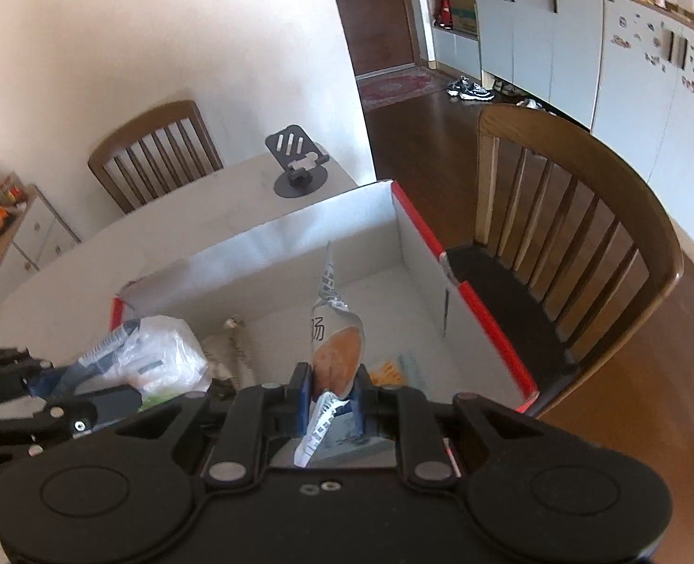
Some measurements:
### farther from camera: the point at 212,122 or the sausage snack pouch at 337,345?
That would be the point at 212,122.

### what is distance of the point at 387,176 to the camera
Maybe 168.2 cm.

### Can you estimate how far the sausage snack pouch at 337,345 is from the point at 203,284?
roughly 20.5 cm

